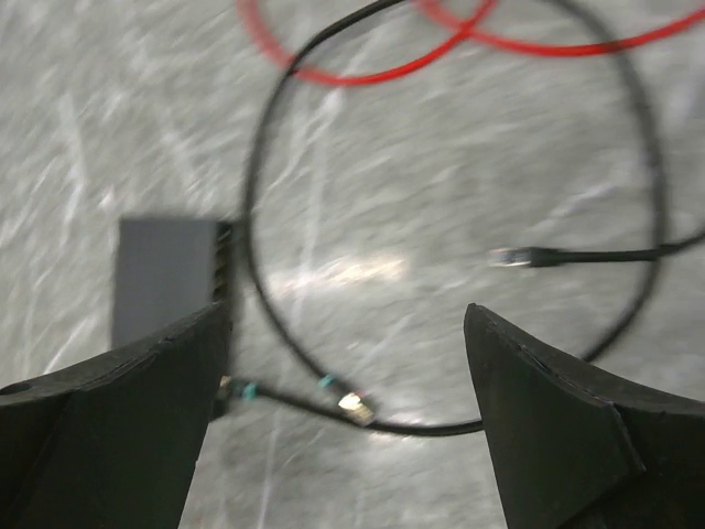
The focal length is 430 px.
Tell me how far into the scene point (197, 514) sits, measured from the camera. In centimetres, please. Depth: 35.3 centimetres.
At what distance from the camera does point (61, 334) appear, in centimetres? Maybe 41.1 centimetres.
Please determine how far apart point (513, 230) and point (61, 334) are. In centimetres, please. Estimated: 41.7 centimetres.
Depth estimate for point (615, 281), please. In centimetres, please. The depth is 26.0 centimetres.
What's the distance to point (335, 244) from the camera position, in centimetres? It's 32.0 centimetres away.
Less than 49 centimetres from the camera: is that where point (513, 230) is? Yes
